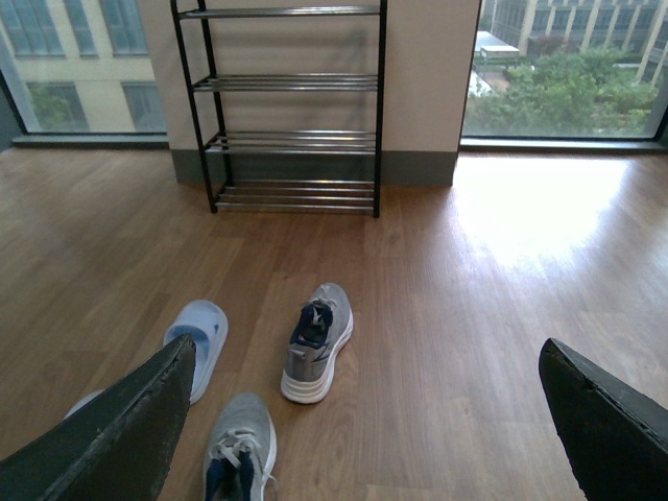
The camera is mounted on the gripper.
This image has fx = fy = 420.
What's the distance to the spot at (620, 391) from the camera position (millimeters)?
Close to 79 mm.
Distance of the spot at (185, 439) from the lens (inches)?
It's roughly 25.6 in from the lens.
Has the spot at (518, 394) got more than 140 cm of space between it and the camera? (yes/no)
No
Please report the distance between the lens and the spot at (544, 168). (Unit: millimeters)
It's 1590 mm away.
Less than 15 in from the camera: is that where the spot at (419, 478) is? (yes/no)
No
